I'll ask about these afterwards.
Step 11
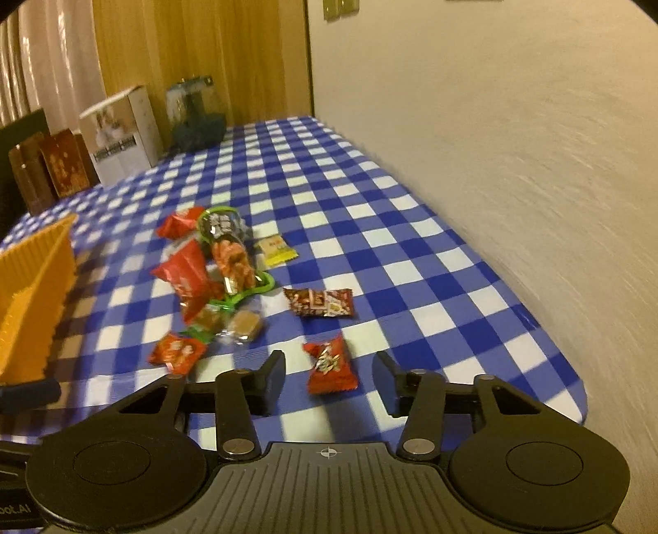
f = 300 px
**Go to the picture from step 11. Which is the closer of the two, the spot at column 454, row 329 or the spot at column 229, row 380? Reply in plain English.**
Comparing the spot at column 454, row 329 with the spot at column 229, row 380, the nearer to the camera is the spot at column 229, row 380.

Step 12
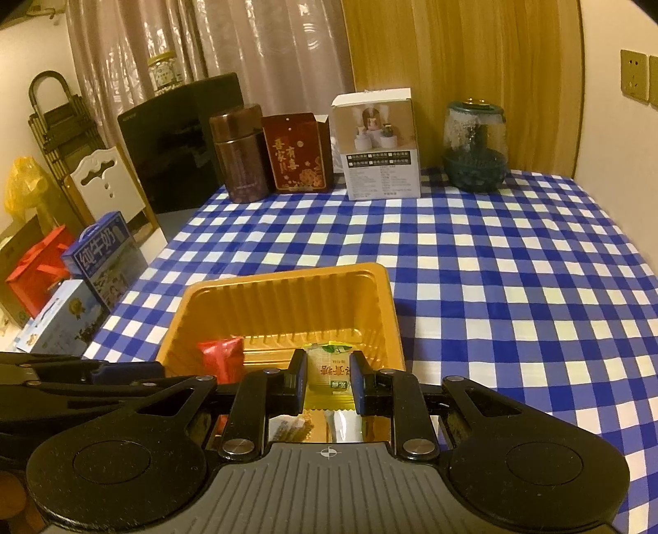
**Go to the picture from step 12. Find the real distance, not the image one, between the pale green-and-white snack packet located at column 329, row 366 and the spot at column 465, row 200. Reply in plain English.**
Measured point to point, the pale green-and-white snack packet located at column 329, row 366 and the spot at column 465, row 200 are 47.3 cm apart.

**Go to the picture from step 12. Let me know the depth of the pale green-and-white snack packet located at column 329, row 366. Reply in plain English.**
The depth of the pale green-and-white snack packet located at column 329, row 366 is 13.0 cm.

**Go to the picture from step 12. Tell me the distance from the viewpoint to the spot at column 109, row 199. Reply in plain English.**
By my estimate, the spot at column 109, row 199 is 112.2 cm from the camera.

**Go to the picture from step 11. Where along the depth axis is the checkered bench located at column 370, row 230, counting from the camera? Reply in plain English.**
The estimated depth of the checkered bench located at column 370, row 230 from the camera is 31.5 cm.

